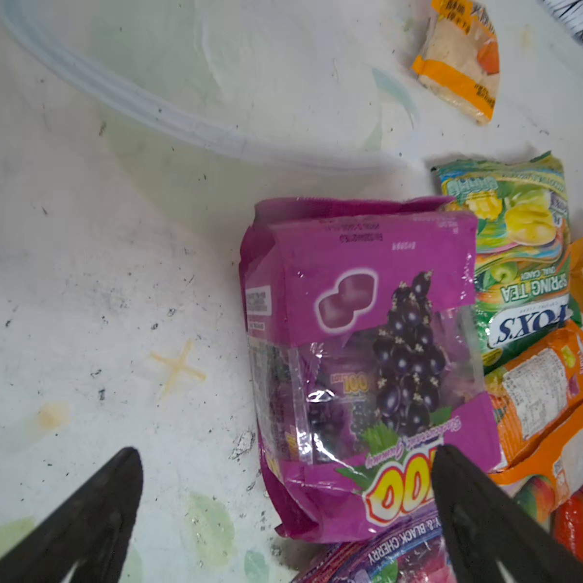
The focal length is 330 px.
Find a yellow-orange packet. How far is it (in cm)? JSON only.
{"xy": [546, 381], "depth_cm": 25.0}
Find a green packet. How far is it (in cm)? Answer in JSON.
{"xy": [513, 195], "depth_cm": 26.0}
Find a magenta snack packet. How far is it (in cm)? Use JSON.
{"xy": [358, 278], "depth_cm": 15.9}
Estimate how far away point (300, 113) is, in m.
0.23
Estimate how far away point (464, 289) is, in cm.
19.7
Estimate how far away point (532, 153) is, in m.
0.32
